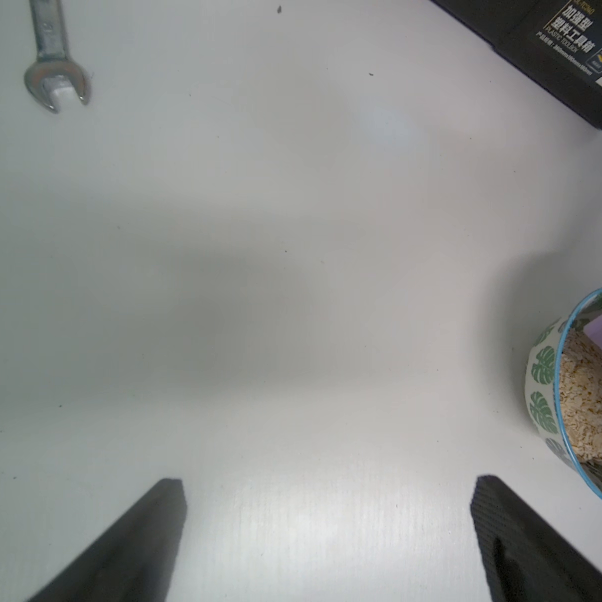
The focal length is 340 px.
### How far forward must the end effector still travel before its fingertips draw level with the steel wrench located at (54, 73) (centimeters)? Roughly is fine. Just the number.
14

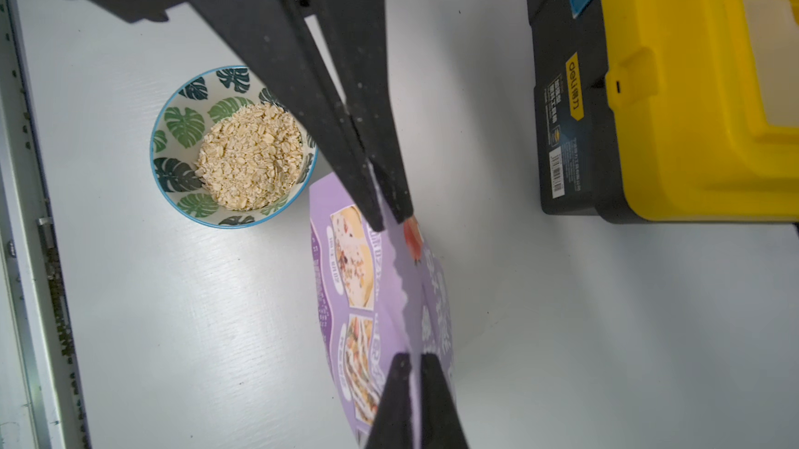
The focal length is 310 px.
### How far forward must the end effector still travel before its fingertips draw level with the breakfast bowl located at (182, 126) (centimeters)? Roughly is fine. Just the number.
18

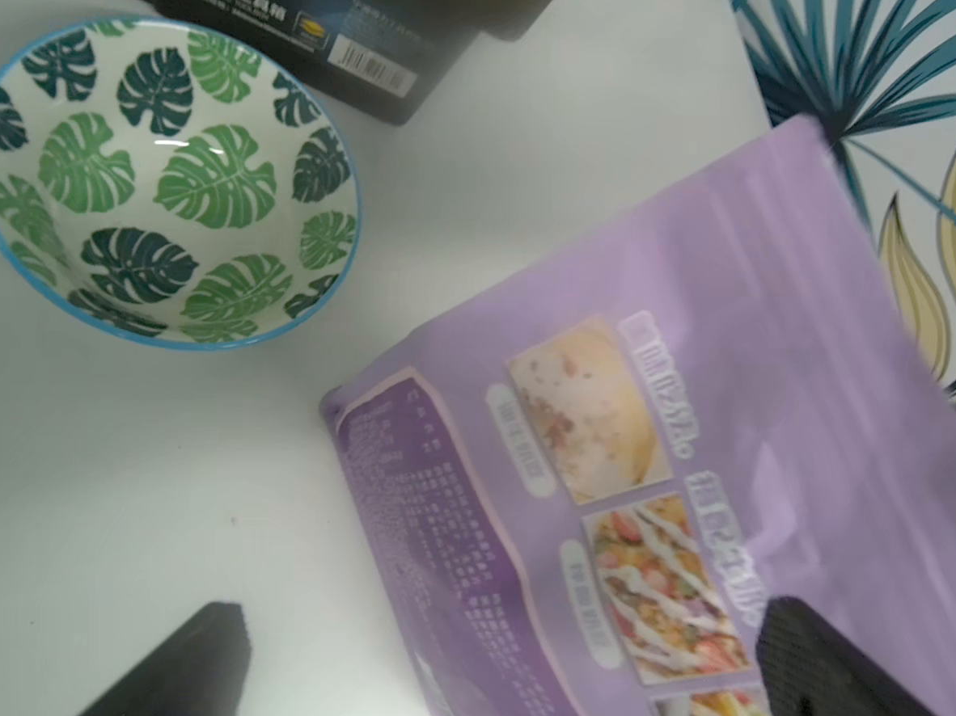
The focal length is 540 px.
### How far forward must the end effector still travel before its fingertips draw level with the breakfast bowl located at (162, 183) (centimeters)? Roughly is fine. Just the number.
17

